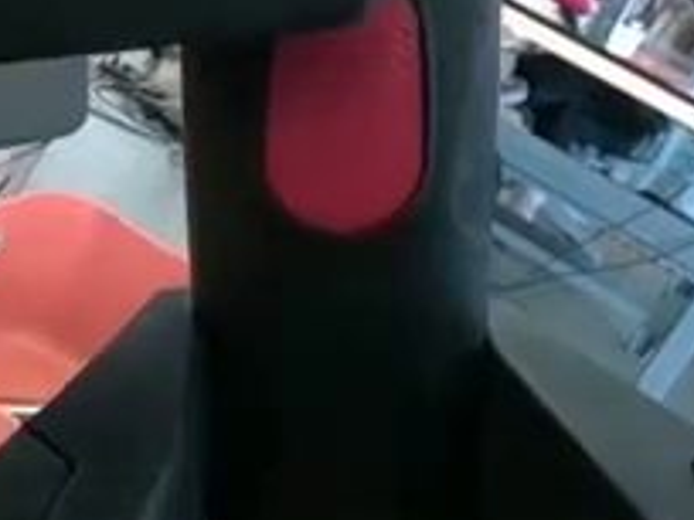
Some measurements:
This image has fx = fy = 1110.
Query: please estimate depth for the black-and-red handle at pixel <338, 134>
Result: About 0.09 m.
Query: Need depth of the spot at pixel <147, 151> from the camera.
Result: About 3.22 m.
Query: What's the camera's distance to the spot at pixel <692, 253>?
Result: About 3.13 m.
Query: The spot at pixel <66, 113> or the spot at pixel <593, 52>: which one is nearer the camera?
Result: The spot at pixel <66, 113>.
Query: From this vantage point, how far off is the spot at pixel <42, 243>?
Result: About 0.53 m.
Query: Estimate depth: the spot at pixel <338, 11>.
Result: About 0.08 m.
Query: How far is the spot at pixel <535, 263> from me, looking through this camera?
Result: About 3.46 m.
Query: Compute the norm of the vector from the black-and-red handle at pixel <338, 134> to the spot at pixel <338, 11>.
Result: About 0.01 m.
